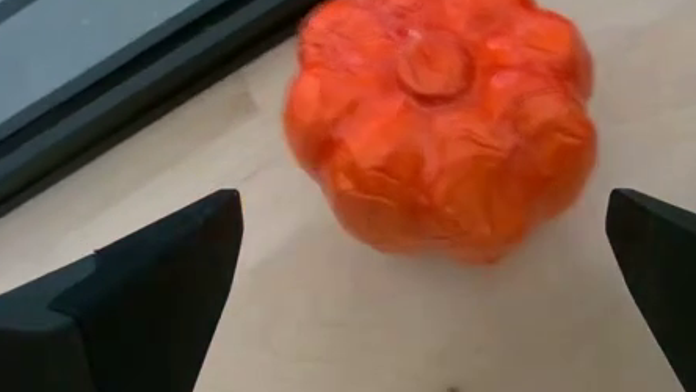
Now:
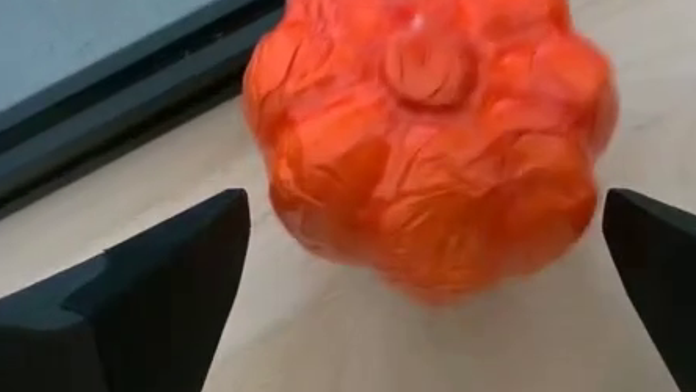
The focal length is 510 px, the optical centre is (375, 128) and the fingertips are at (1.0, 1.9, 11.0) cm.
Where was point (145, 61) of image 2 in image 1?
[138, 59]
